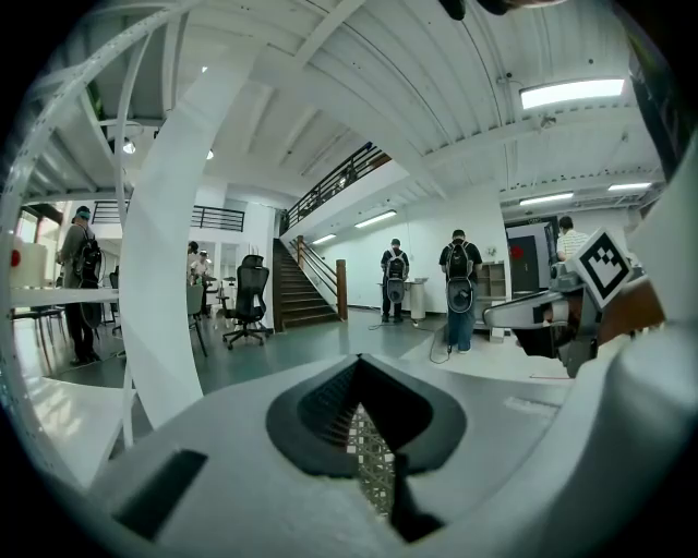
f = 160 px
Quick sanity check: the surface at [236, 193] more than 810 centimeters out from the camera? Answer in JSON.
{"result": false}

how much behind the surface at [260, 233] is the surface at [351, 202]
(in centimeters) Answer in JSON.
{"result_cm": 45}

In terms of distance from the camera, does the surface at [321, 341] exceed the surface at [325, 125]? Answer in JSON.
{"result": false}

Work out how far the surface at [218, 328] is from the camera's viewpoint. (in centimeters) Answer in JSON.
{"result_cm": 229}

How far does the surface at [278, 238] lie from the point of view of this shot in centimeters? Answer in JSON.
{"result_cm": 631}

